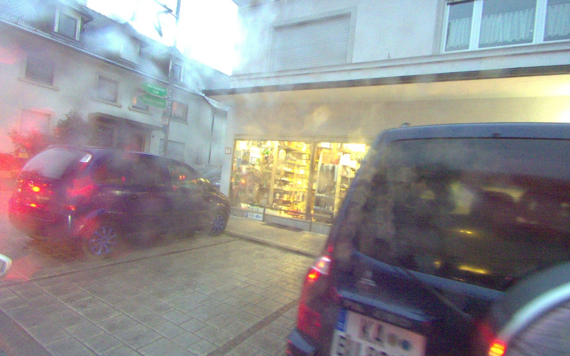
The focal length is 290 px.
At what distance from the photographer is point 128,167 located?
459 cm

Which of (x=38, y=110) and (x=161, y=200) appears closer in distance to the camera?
(x=161, y=200)

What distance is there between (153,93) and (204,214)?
351cm

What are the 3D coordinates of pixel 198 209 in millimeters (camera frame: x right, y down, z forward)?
(-1747, 450, 5855)

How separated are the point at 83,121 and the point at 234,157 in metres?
11.6

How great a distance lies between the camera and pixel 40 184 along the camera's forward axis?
12.8 ft

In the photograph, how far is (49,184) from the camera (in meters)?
3.89

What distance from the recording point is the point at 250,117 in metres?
9.42

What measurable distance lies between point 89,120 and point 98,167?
49.2 ft

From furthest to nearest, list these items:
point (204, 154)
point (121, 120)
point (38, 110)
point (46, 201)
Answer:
point (204, 154)
point (121, 120)
point (38, 110)
point (46, 201)

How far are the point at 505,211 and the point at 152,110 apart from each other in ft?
25.2

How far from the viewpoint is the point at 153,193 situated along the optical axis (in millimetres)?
4878

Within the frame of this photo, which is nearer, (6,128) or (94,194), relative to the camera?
(94,194)

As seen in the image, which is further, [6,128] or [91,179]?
[6,128]

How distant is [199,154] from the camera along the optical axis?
21937 millimetres

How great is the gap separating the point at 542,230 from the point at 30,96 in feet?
62.7

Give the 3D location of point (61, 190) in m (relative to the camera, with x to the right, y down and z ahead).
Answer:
(-2.96, 0.05, 3.84)

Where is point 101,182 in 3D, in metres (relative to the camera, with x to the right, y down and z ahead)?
(-2.63, -0.05, 4.17)

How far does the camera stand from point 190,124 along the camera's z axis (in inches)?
848

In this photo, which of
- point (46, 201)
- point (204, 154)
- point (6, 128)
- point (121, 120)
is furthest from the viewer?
point (204, 154)

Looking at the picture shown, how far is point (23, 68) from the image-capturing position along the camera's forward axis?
13.8 meters

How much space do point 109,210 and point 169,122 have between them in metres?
3.92

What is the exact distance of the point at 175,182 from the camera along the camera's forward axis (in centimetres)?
535
